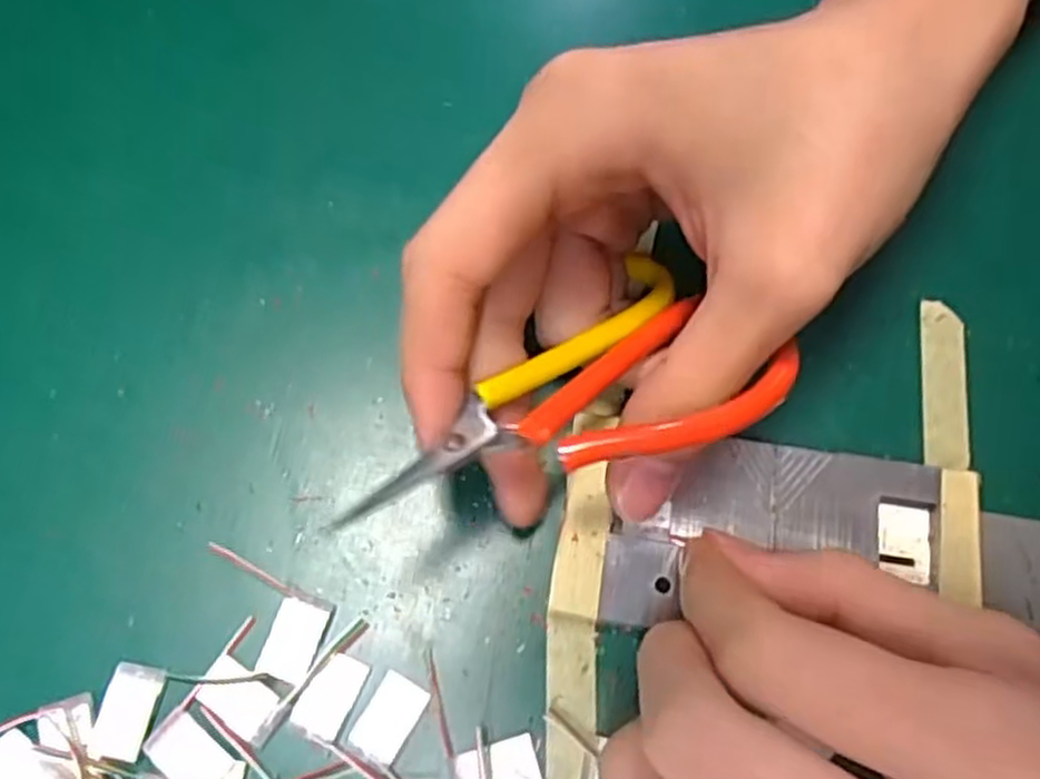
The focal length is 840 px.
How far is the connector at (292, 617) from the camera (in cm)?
19.9
